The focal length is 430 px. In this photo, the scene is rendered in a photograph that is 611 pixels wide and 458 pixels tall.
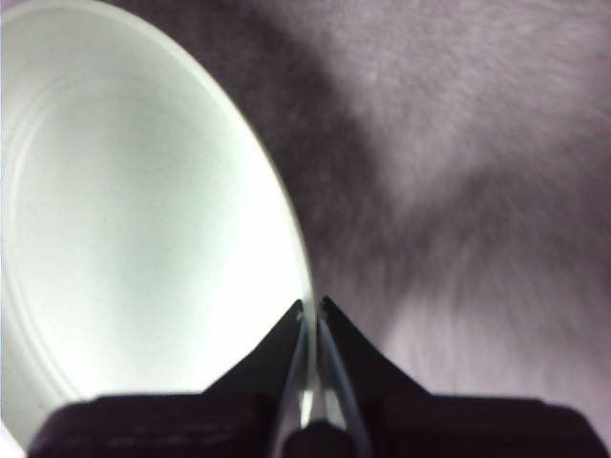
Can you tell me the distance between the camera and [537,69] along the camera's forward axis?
0.111 meters

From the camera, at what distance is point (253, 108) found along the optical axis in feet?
0.509

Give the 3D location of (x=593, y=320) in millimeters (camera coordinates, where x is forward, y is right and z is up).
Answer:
(116, 75, -25)

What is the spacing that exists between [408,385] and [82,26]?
147mm

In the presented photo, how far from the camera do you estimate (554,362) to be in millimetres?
123

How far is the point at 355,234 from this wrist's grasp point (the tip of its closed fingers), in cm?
3.0

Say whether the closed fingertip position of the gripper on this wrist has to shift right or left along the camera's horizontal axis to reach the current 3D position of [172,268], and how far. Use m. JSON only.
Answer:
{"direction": "left", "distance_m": 0.056}

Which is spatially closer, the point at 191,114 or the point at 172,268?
the point at 191,114

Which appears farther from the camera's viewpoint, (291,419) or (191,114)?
(191,114)

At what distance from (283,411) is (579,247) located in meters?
0.088

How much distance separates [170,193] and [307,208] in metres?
0.054

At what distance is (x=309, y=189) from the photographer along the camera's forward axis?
0.492 feet

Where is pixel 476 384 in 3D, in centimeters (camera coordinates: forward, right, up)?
(13.4, 5.1, -4.9)

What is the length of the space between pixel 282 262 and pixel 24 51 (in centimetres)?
12.0

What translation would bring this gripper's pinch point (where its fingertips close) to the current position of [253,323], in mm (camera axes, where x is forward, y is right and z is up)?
(21, -21, -9)

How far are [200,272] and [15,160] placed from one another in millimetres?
99

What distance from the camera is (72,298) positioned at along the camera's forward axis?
7.74 inches

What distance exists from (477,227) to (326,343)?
5.8 cm

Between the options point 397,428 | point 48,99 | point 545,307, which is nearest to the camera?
point 397,428

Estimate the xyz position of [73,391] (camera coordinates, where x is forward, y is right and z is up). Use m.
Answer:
(0.196, -0.109, -0.075)

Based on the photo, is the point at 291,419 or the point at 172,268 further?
the point at 172,268

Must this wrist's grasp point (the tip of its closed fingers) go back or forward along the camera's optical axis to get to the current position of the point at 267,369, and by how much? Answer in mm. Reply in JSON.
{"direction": "back", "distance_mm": 46}

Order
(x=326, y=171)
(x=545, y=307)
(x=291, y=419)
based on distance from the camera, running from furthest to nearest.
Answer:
(x=326, y=171) → (x=545, y=307) → (x=291, y=419)

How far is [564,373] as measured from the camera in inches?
4.80

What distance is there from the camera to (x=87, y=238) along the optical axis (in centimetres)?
18.8

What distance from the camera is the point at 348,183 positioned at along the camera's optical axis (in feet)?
0.468

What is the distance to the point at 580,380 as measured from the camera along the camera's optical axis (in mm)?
120
